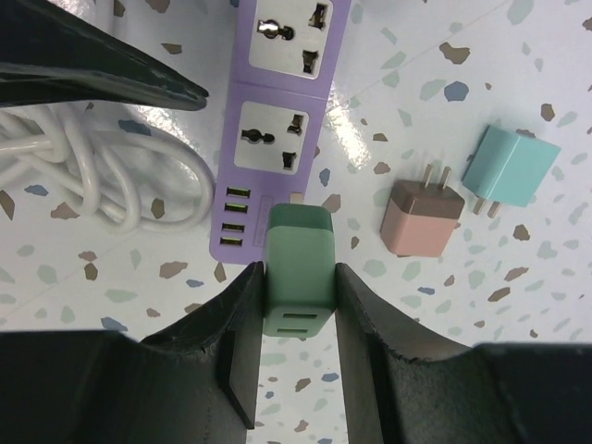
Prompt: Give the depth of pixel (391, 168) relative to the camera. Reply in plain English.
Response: The estimated depth of pixel (391, 168) from the camera is 237 mm.

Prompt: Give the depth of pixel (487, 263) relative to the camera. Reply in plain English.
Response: The depth at pixel (487, 263) is 290 mm.

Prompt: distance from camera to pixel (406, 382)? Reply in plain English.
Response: The distance from the camera to pixel (406, 382) is 51 mm.

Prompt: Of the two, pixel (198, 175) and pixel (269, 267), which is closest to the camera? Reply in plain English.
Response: Between pixel (198, 175) and pixel (269, 267), the one closer to the camera is pixel (269, 267).

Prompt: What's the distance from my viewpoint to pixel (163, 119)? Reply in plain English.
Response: Pixel (163, 119) sits 201 mm from the camera.

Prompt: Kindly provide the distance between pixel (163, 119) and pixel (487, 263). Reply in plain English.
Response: distance from pixel (163, 119) to pixel (487, 263) is roughly 258 mm

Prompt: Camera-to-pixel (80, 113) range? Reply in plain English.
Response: The camera is separated from pixel (80, 113) by 192 mm.

